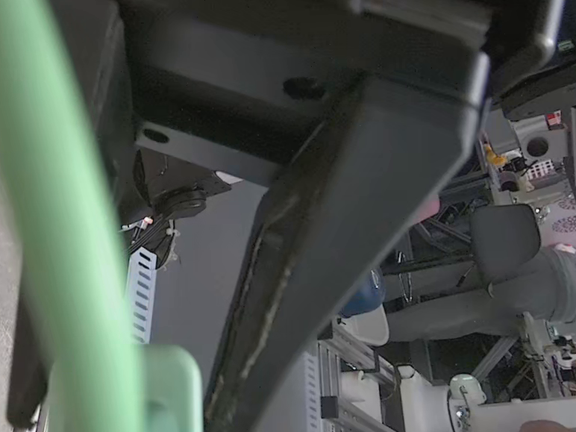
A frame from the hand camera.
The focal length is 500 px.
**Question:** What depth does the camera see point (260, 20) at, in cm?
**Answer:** 9.3 centimetres

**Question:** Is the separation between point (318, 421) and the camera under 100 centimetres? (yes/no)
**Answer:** yes

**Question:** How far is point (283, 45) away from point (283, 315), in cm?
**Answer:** 4.5 centimetres

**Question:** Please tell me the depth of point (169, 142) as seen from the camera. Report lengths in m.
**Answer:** 0.127 metres

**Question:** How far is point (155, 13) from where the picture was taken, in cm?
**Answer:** 9.1 centimetres

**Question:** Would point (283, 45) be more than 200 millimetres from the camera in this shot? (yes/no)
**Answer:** no

